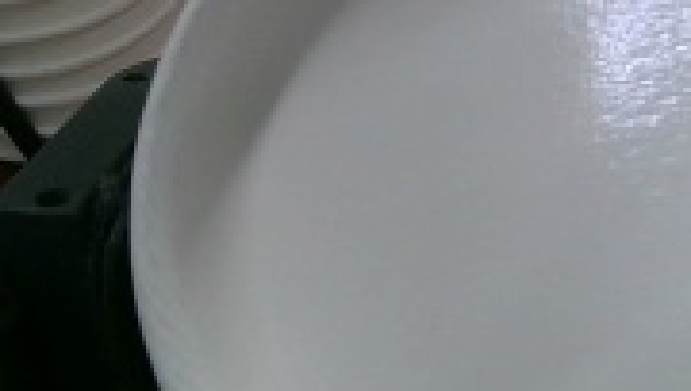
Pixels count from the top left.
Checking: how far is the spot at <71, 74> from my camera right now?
About 21.7 centimetres

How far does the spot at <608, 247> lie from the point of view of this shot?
About 7.4 centimetres

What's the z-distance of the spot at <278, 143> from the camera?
About 8.0 centimetres

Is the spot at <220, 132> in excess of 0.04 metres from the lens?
Yep

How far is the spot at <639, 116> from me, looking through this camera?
About 7.3 centimetres

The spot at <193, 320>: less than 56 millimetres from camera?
Nope

